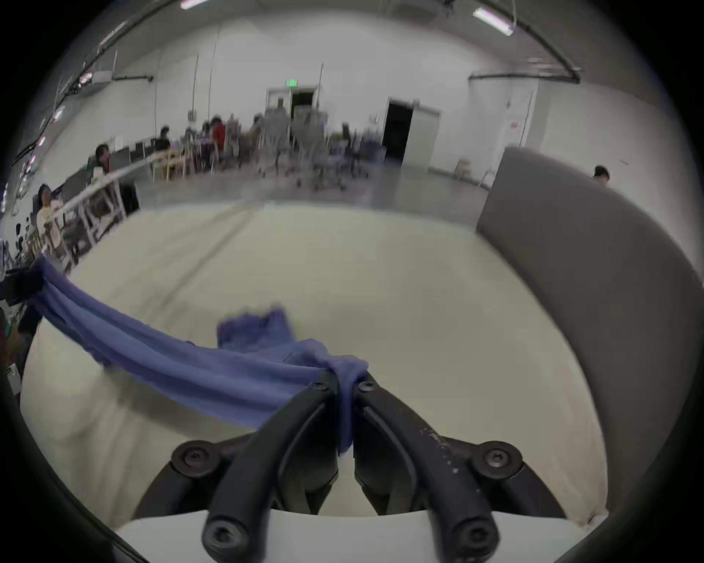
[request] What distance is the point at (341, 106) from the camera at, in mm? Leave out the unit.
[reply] 4584
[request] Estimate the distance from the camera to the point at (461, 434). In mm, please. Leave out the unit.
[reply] 248
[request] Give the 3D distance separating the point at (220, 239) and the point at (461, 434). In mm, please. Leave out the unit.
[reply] 761
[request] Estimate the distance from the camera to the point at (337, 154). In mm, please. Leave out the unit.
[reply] 2441
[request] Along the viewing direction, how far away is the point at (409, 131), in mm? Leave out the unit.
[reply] 5180
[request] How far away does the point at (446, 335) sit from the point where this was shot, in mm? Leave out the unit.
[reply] 406
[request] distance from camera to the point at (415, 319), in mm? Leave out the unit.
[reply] 431
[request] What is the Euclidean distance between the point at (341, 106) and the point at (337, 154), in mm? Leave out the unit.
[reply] 3958
